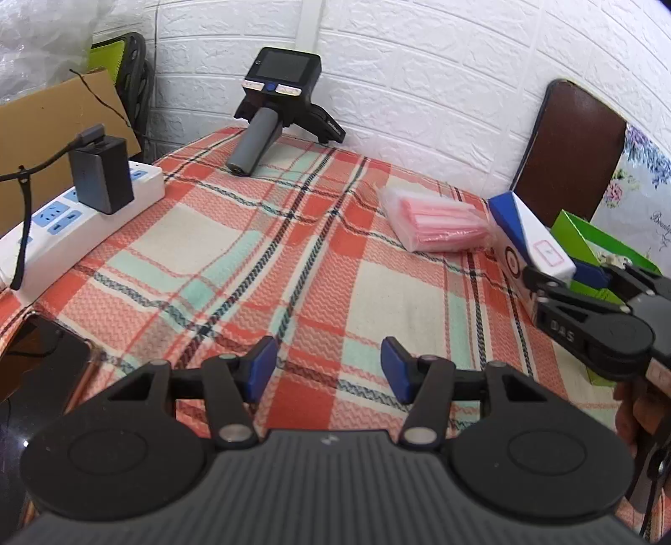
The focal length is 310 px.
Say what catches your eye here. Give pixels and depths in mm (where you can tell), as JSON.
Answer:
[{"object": "black charger", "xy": [103, 176], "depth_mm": 178}, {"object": "grey handle", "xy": [256, 141], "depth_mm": 338}, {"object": "carton", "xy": [520, 227], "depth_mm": 240}, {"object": "phone", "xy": [38, 356]}]

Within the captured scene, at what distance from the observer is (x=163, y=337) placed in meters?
0.166

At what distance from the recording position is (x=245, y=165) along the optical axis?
1.082 ft

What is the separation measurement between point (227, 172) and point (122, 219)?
144 mm

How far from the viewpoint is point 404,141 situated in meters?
0.460

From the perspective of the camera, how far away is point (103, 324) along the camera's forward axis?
0.161m

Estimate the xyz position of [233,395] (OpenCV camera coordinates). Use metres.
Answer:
(-0.025, 0.033, 0.075)

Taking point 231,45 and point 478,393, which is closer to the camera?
point 478,393

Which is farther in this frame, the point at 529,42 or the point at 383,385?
the point at 529,42

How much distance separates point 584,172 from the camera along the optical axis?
368 millimetres

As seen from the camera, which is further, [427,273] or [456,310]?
[427,273]

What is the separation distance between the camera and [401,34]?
1.161ft

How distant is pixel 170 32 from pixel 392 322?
2.019ft

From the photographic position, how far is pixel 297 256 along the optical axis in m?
0.239

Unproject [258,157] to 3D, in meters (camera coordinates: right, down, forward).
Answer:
(-0.081, -0.134, 0.348)

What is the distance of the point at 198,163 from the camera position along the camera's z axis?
341 mm

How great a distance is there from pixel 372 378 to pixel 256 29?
1.709 feet

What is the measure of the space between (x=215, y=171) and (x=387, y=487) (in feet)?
1.174
